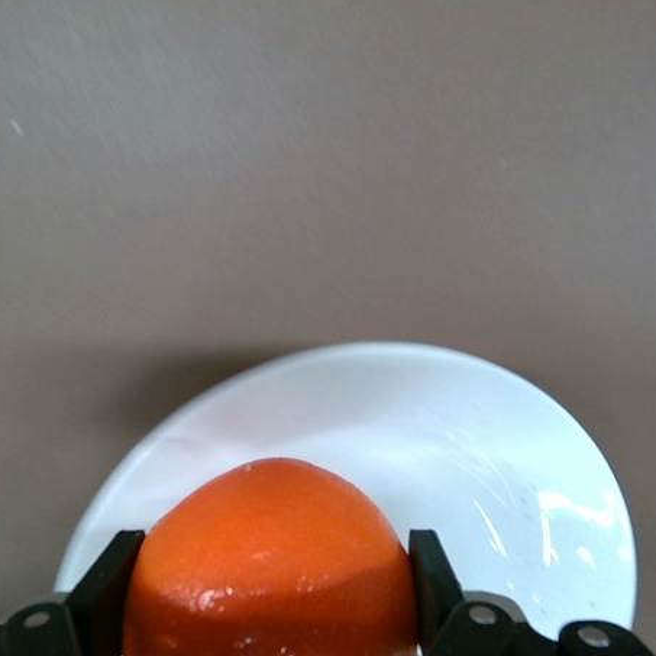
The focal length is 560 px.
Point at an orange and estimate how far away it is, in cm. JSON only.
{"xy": [275, 575], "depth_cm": 12.3}
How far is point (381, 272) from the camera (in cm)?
22.3
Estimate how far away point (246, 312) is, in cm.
21.6
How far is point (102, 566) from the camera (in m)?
0.133
